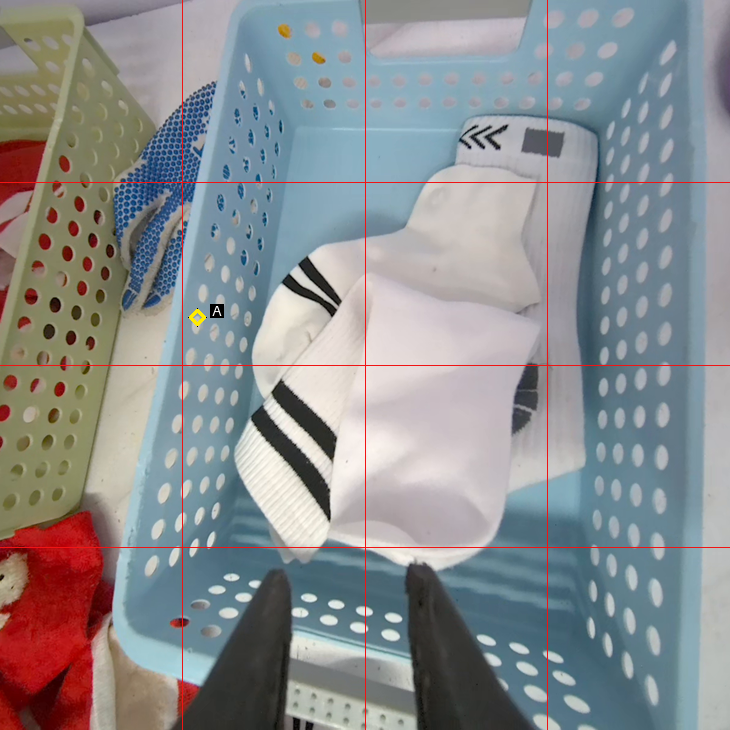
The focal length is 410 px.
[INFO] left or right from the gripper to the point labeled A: left
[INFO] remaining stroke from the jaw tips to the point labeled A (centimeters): 12
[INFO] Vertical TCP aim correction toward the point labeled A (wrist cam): up
